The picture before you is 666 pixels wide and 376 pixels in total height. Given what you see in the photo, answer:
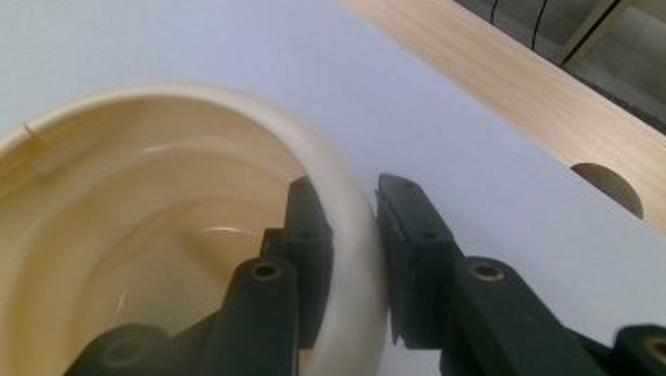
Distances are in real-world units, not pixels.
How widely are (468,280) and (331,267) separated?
0.083ft

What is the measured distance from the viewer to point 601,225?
217 millimetres

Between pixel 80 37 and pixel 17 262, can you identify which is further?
pixel 80 37

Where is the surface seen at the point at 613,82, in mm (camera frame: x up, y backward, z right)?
(336, -1305, 886)

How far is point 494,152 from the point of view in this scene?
231 millimetres

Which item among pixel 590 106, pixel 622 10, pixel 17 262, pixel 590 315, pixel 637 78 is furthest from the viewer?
pixel 637 78

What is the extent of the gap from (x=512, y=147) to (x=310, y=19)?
149 millimetres

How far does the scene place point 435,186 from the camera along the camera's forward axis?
0.214 meters

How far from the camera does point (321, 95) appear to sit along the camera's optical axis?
233 mm

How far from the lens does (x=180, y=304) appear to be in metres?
0.165

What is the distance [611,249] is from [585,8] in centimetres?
158.9

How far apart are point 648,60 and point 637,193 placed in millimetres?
1471

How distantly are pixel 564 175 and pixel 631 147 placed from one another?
9.0 centimetres

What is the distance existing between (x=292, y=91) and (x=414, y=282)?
0.176m

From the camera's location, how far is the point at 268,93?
228 mm

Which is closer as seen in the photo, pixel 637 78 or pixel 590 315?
pixel 590 315

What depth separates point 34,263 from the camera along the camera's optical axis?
0.128 metres

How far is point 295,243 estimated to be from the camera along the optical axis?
0.076 meters

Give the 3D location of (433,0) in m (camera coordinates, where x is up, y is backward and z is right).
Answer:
(0.152, -0.326, 0.081)

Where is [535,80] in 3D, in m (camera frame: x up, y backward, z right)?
(0.078, -0.298, 0.147)

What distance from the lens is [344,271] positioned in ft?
0.260

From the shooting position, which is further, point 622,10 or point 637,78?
point 637,78

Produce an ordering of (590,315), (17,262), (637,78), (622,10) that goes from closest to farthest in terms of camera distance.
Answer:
(17,262), (590,315), (622,10), (637,78)
